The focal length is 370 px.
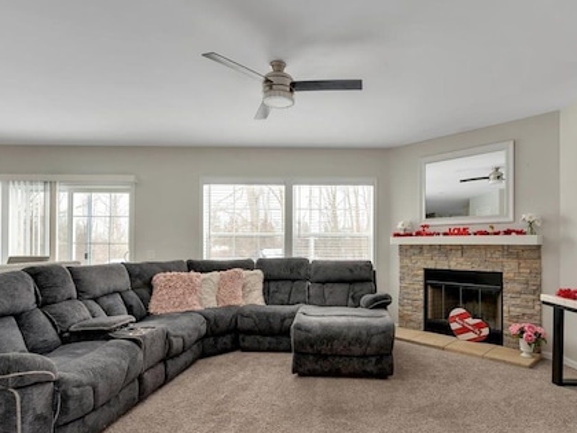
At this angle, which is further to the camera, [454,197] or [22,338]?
[454,197]

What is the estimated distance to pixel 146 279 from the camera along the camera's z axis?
437 centimetres

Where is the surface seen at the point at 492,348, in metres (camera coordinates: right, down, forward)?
(2.29, 1.48, 3.87)

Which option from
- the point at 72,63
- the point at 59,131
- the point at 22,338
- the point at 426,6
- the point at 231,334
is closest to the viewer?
the point at 426,6

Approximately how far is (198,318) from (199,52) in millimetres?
2443

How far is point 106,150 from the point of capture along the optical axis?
5.75 meters

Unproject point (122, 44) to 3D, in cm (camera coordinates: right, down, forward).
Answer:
(-115, -121, 289)

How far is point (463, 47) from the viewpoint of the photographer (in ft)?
8.78

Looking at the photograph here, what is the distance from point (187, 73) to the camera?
3300 mm

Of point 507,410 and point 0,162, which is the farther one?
point 0,162

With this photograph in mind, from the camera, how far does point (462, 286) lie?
14.6 ft

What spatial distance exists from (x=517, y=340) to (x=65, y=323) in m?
4.37

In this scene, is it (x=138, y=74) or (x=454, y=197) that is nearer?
(x=138, y=74)

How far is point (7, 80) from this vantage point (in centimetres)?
360

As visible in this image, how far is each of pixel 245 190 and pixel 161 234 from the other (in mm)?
1377

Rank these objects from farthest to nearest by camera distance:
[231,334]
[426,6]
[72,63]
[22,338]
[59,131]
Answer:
[59,131], [231,334], [72,63], [22,338], [426,6]

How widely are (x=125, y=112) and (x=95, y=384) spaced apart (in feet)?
9.84

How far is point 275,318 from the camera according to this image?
4.07 metres

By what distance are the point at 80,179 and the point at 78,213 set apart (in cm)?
50

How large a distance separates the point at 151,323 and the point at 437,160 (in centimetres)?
387

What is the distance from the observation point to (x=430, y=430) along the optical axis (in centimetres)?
217

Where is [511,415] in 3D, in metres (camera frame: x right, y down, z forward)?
(1.54, 1.37, 2.34)

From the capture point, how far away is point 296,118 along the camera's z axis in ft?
14.1
